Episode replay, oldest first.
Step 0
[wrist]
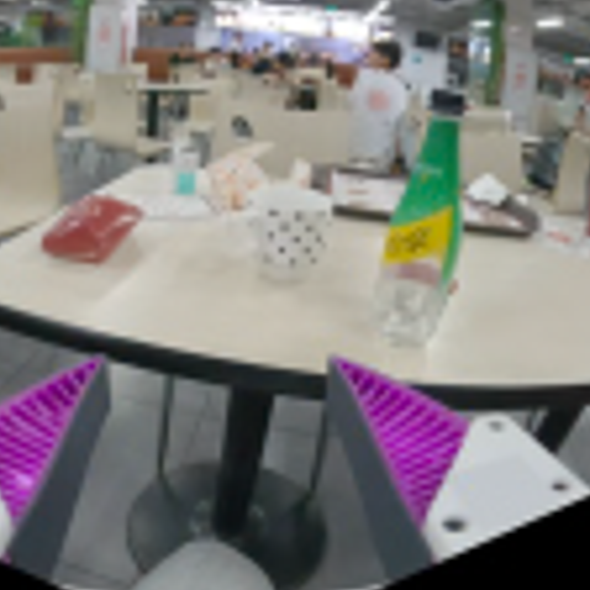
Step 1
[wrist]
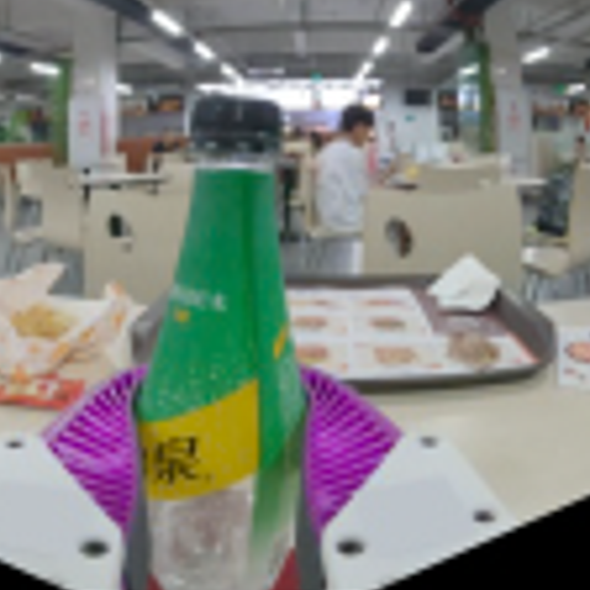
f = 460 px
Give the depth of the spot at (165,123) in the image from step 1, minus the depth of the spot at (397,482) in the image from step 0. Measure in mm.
6343
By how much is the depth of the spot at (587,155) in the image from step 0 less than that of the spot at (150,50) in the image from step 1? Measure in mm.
4194
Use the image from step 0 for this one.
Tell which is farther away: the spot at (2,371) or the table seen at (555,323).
spot at (2,371)
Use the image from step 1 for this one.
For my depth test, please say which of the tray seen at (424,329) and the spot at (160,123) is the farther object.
spot at (160,123)
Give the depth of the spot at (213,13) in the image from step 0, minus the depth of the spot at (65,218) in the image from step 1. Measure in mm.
3932
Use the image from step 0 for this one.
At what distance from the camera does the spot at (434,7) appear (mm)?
6028
